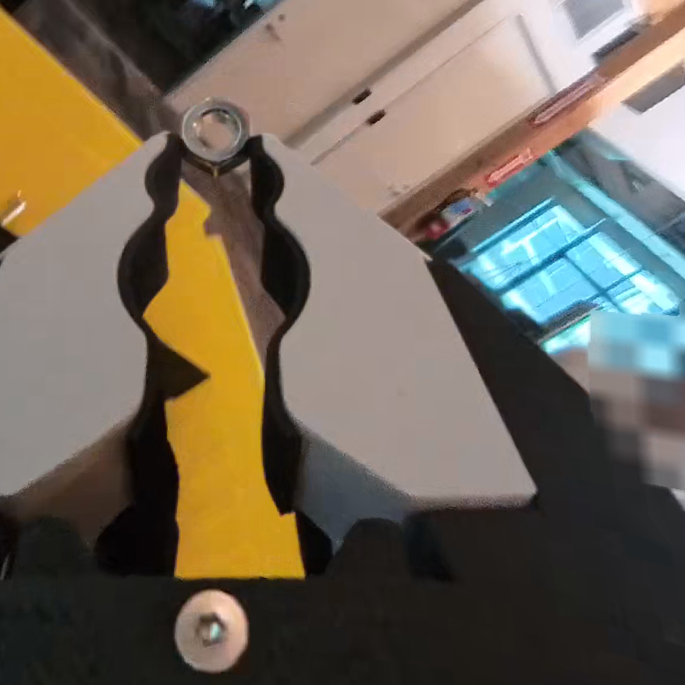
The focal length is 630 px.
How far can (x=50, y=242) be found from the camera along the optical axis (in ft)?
0.300

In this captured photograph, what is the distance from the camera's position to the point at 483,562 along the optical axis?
0.068 metres

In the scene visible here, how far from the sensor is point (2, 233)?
0.235 m

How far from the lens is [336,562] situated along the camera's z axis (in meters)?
0.065

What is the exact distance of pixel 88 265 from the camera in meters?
0.089

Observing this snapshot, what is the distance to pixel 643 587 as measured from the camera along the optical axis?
0.070 m

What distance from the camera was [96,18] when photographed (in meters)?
3.489

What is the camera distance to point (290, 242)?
100mm
